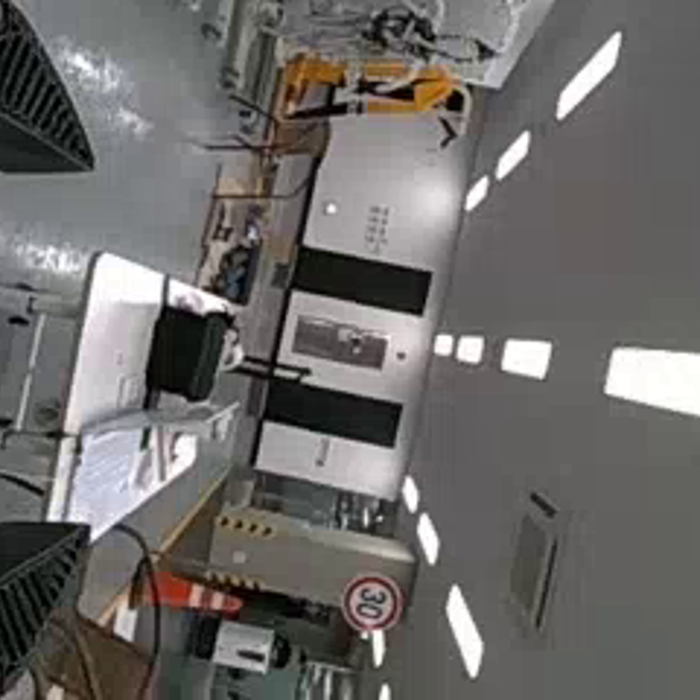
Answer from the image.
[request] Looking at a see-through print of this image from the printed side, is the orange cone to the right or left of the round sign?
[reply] left
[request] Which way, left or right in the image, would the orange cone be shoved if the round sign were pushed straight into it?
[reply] left
